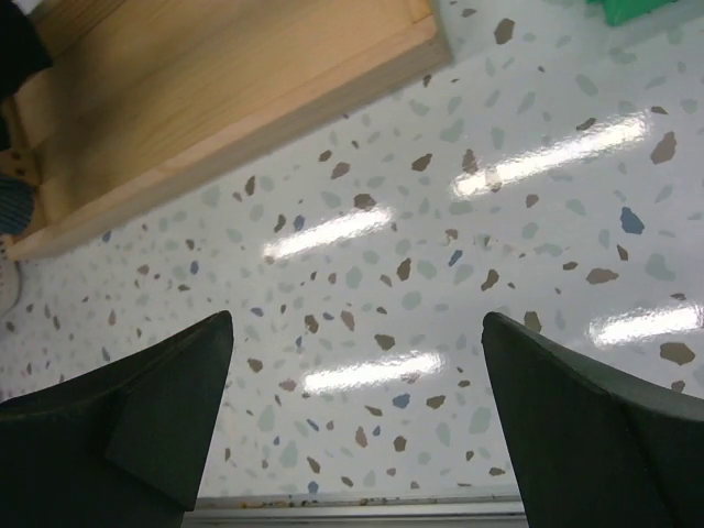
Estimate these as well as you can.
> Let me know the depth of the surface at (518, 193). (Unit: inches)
13.4
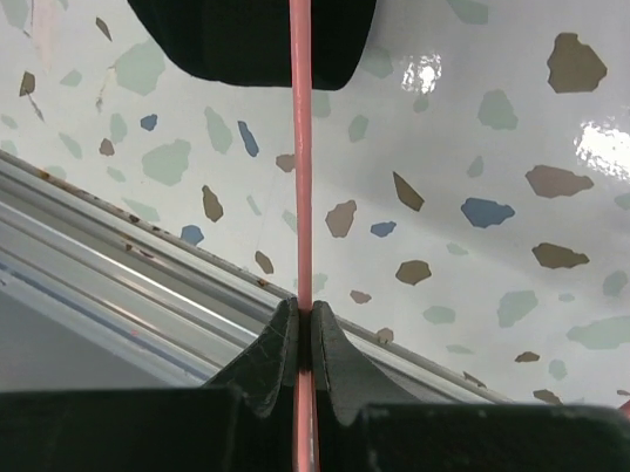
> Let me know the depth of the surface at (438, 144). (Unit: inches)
6.8
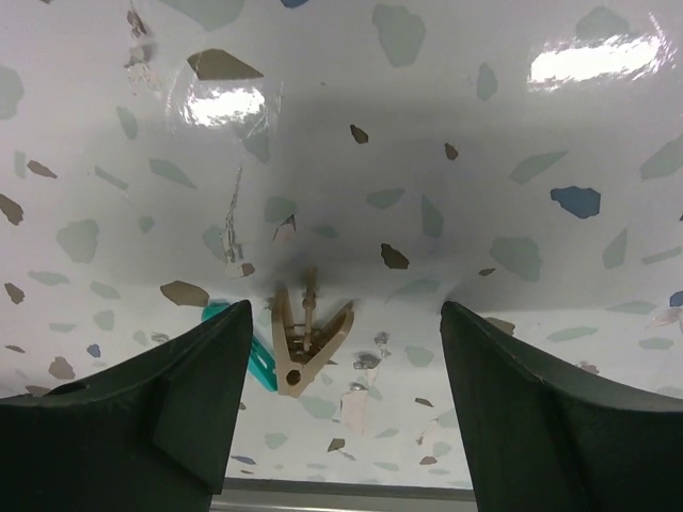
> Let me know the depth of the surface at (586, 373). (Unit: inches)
3.3
